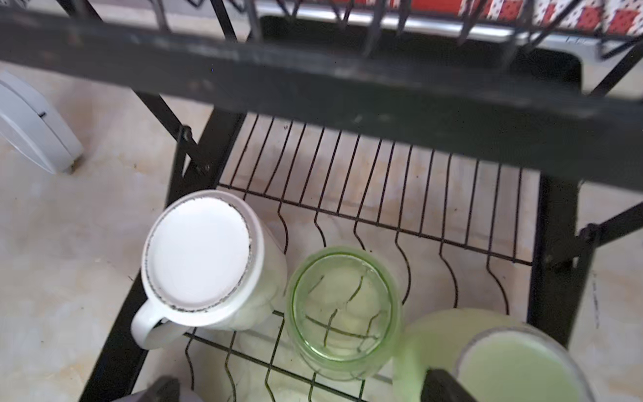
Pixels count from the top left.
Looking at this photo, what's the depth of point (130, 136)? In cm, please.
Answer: 37.4
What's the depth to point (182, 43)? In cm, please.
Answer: 6.6
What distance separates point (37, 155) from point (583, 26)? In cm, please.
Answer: 61.5
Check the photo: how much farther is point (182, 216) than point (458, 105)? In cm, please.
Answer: 15.1
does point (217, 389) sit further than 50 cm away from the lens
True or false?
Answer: False
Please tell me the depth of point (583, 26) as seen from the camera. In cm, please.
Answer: 38.8
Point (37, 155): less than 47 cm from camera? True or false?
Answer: True
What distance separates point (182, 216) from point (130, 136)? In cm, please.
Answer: 22.6
